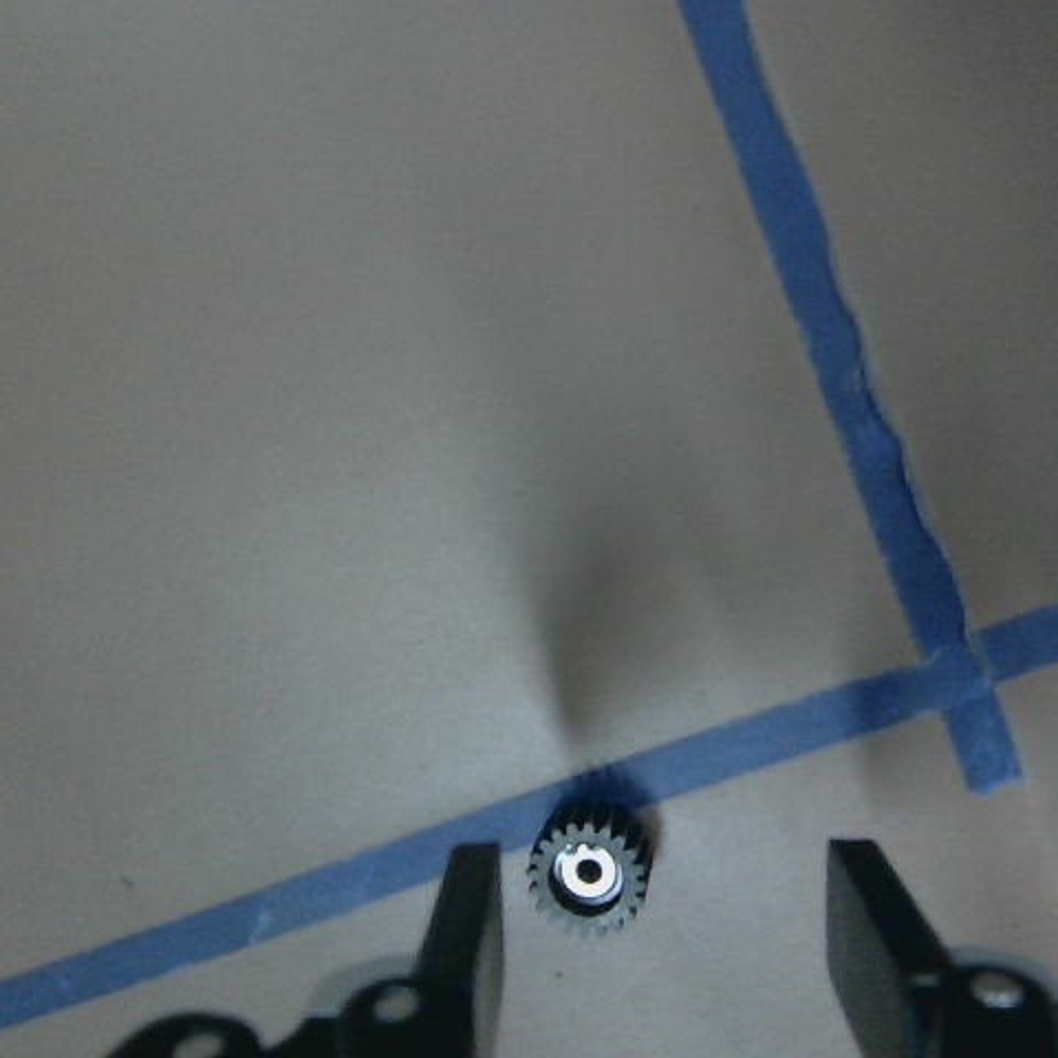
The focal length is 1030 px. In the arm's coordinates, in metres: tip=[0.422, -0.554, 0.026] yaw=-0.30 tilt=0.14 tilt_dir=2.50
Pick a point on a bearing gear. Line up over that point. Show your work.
Bearing gear: at (589, 865)
Where the gripper would land: (671, 833)
Gap right in the picture ≈ -0.014 m
Gap up in the picture ≈ -0.004 m
Picture right, in the arm's axes = (cos(yaw), sin(yaw)) = (cos(-0.30), sin(-0.30)) = (0.955, -0.296)
Picture up, in the arm's axes = (-sin(yaw), cos(yaw)) = (0.296, 0.955)
Move = gap right × picture right + gap up × picture up = -0.014 × (0.955, -0.296) + (-0.004) × (0.296, 0.955) = (-0.015, 0.000) m
Target = tip + move = (0.422, -0.554) + (-0.015, 0.000) = (0.407, -0.554) m
Length of the move = √((-0.015)² + 0.000²) = 0.015 m
Lined up to begin with (within 0.02 m)? 0.015 < 0.02, so yes
